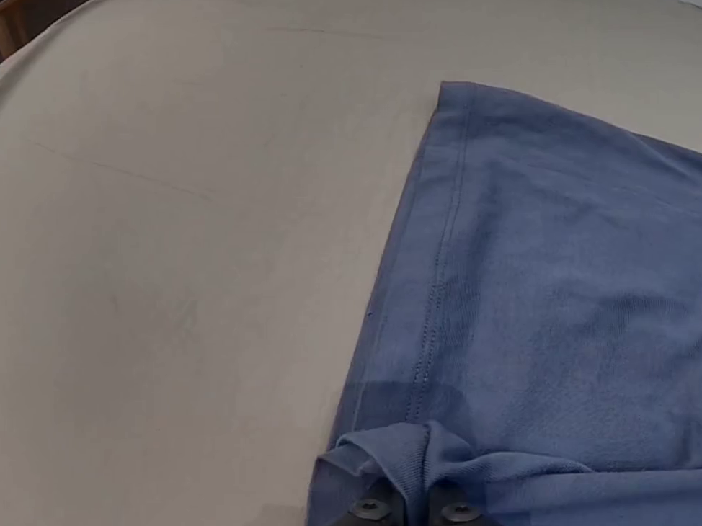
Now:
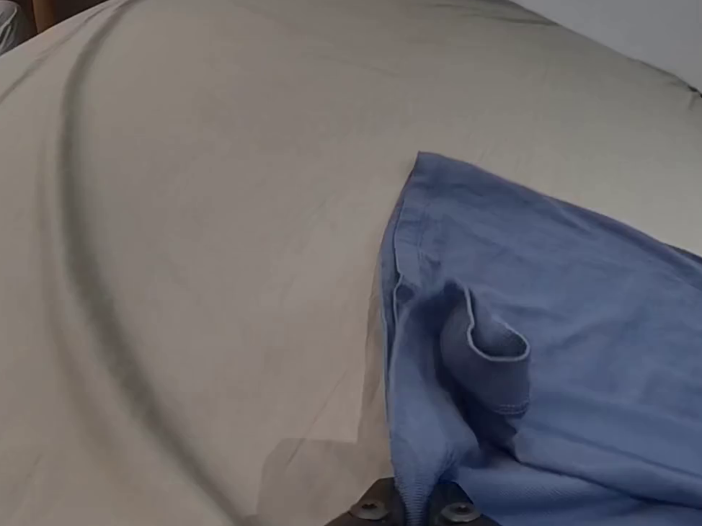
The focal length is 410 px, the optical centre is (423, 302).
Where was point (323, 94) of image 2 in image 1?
[248, 81]
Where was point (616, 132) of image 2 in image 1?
[698, 90]
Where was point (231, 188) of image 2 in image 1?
[66, 284]
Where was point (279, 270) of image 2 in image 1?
[98, 466]
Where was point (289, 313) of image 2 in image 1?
out of view
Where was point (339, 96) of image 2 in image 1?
[271, 80]
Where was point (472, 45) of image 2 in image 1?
out of view
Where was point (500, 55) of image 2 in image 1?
out of view
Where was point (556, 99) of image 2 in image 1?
[608, 47]
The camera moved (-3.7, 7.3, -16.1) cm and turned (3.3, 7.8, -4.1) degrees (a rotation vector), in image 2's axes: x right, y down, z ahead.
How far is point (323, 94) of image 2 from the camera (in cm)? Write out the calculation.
Same point in image 1: (248, 81)
Lens distortion: too large to triangulate
Depth ≈ 39.8 cm
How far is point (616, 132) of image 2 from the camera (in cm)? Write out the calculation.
Same point in image 1: (698, 90)
Lens distortion: too large to triangulate
Depth ≈ 52.3 cm
